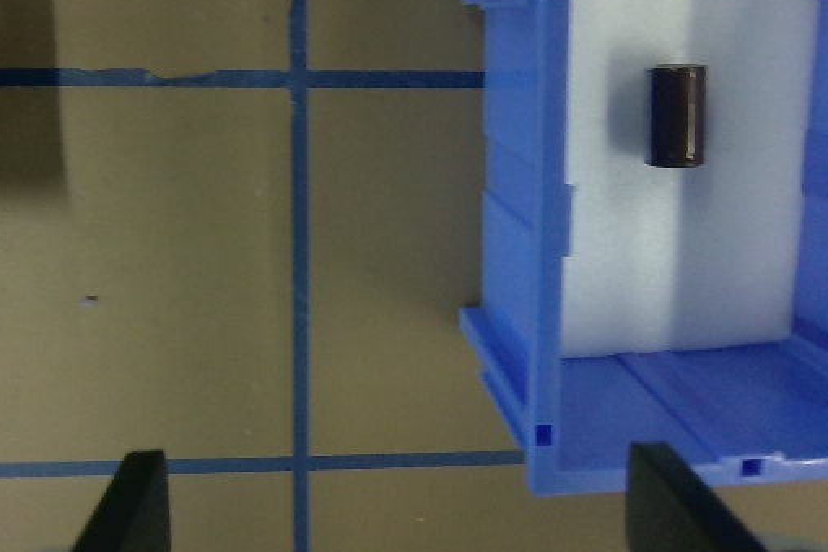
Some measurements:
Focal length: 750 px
Input: Vertically, in the tool's frame, how far is it from the tool tip's line to the capacitor at (677, 85)? Answer in centimetres.
Output: Approximately 8.8 cm up.
Input: How far forward of the tool tip is the capacitor at (677, 85), along the tool axis? Answer in centimetres.
Output: 24.2 cm ahead.
Input: how far is the capacitor at (677, 85) off the gripper centerline, left or right? Answer in centimetres.
Output: Roughly 16.6 cm right.
